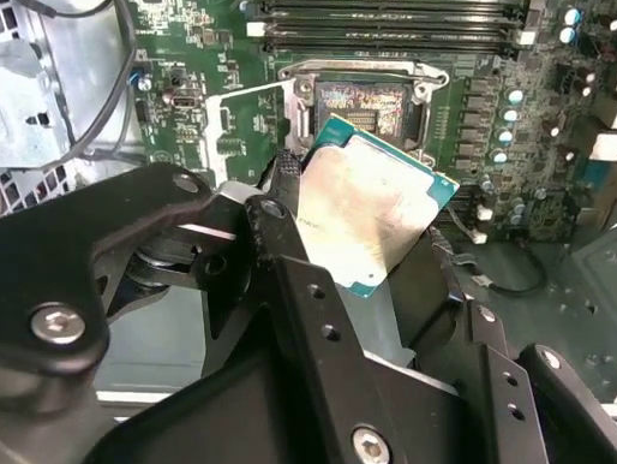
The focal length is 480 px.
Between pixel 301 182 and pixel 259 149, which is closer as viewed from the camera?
pixel 301 182

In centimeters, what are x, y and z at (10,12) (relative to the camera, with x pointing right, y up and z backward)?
(-17.2, 12.6, -27.9)

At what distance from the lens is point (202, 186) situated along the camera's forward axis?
0.349 feet

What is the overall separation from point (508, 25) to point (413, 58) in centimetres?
5.4

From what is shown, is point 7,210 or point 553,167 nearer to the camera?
point 7,210

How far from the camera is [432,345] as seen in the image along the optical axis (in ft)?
0.388

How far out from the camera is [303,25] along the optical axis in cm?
27.1

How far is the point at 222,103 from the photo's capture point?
0.994ft

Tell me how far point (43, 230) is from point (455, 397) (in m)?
0.077

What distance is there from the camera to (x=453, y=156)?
0.314 meters

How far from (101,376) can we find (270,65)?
0.197m

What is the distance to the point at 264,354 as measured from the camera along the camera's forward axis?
7.7cm

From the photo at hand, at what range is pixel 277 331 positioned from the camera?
0.081 m

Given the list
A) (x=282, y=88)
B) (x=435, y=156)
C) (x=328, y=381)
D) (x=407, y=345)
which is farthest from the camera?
(x=435, y=156)

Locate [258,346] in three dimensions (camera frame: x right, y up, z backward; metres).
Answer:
(-0.008, -0.019, -0.080)

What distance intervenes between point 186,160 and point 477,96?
0.629ft

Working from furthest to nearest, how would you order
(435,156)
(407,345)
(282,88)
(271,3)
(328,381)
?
(435,156)
(282,88)
(271,3)
(407,345)
(328,381)

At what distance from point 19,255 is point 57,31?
28.4 cm

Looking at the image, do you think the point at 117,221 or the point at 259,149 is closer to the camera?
the point at 117,221

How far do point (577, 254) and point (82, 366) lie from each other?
31.0cm

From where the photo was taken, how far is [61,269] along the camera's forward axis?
68mm

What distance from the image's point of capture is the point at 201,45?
0.283m

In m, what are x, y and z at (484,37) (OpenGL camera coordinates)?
(0.100, 0.111, -0.269)
